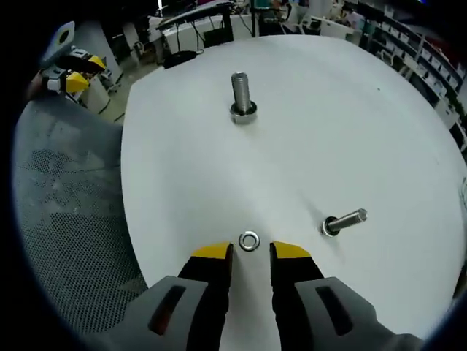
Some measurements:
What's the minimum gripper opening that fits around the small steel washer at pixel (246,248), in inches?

0.7 inches

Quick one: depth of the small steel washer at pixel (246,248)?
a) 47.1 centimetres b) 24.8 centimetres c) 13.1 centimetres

c

